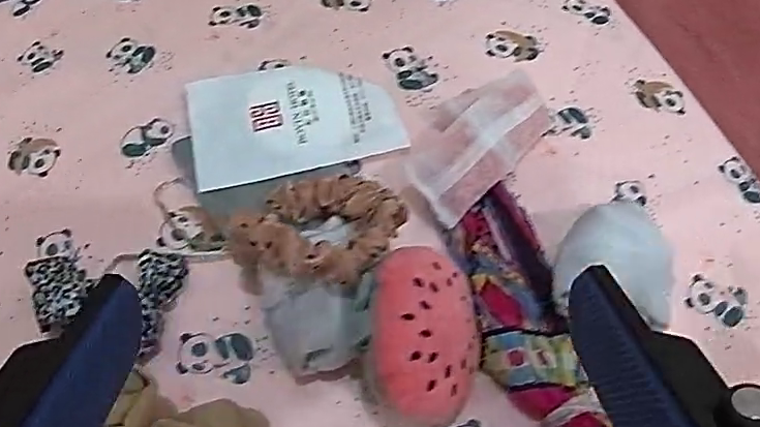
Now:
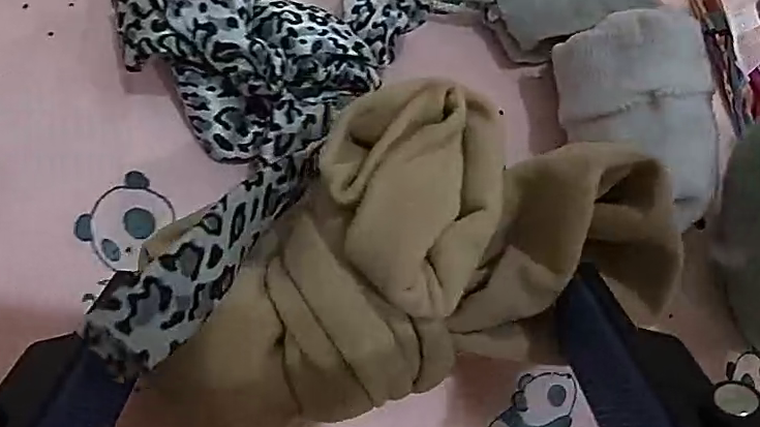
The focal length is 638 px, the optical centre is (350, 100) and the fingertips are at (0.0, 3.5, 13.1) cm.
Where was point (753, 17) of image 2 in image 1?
[455, 173]
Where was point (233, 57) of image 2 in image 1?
[73, 321]
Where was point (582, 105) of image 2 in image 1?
[267, 303]
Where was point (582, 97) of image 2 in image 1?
[266, 298]
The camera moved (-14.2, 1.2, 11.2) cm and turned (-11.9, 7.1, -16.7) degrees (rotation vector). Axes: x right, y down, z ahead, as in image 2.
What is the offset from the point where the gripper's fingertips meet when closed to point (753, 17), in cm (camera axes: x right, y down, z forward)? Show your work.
Match in image 1: (455, 173)
Lens distortion: too large to triangulate
Depth ≈ 19.8 cm
Right of the camera ≈ 14.7 cm
Down from the camera ≈ -3.1 cm
Offset = (right, down, depth) − fingertips = (14.7, -3.1, 19.8) − (0.0, 3.5, 13.1) = (14.7, -6.6, 6.7) cm
Between the fingers? no
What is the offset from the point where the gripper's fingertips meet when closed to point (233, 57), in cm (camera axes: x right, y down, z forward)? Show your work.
Match in image 1: (73, 321)
Lens distortion: too large to triangulate
Depth ≈ 13.5 cm
Right of the camera = (x − centre x) × depth / focal length = (233 − 350) × 13.5 / 638 = -2.5 cm
Down from the camera = (y − centre y) × depth / focal length = (57 − 100) × 13.5 / 638 = -0.9 cm
Offset = (right, down, depth) − fingertips = (-2.5, -0.9, 13.5) − (0.0, 3.5, 13.1) = (-2.5, -4.4, 0.4) cm
Between the fingers? no
